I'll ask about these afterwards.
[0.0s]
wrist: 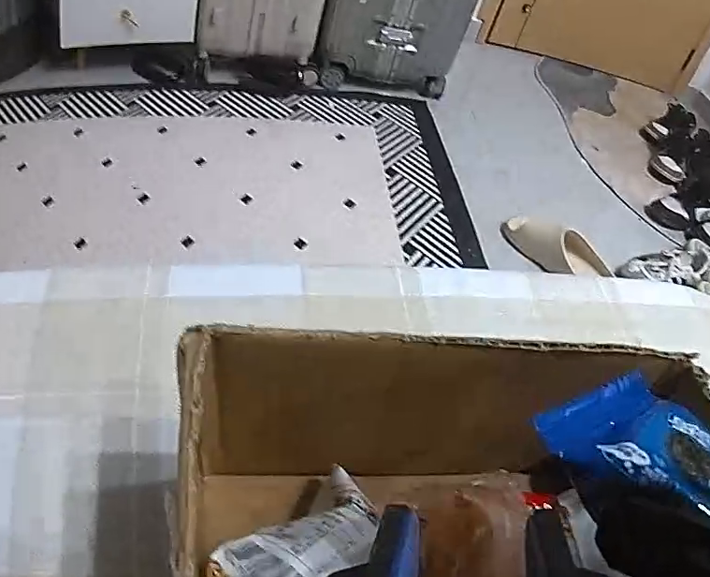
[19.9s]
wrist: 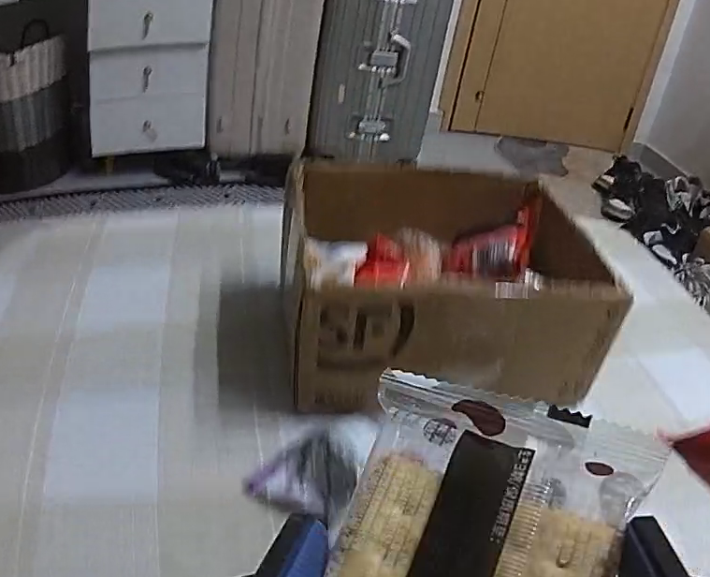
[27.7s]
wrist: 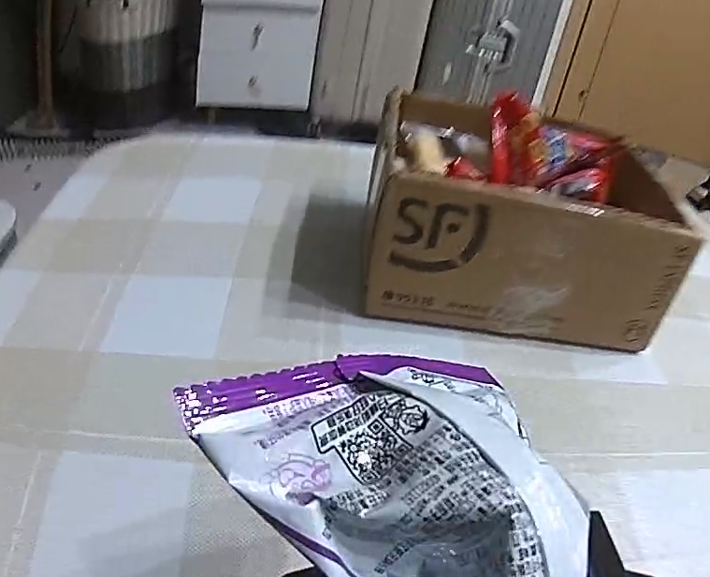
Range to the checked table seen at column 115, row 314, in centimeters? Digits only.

40

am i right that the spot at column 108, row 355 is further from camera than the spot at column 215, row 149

No

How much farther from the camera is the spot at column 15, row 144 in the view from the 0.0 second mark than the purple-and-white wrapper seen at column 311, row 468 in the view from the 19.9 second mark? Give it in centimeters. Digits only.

103

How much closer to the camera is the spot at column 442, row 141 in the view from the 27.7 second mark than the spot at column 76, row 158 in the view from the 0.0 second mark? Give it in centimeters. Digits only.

86

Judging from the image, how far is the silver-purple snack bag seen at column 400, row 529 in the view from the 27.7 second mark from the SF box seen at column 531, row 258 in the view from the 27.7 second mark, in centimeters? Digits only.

31

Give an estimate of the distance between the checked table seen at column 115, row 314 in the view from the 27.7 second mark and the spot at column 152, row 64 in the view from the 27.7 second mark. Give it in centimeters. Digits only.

188

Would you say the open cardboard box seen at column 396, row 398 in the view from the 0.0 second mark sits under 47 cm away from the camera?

Yes

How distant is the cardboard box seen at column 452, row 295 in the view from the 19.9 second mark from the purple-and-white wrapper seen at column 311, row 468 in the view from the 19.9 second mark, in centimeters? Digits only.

13

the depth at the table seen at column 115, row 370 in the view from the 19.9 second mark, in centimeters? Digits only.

41

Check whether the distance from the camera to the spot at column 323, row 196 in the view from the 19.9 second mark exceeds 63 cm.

No

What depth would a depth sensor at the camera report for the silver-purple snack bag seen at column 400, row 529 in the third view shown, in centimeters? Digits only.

9

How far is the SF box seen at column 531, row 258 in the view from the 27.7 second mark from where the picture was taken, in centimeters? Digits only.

38

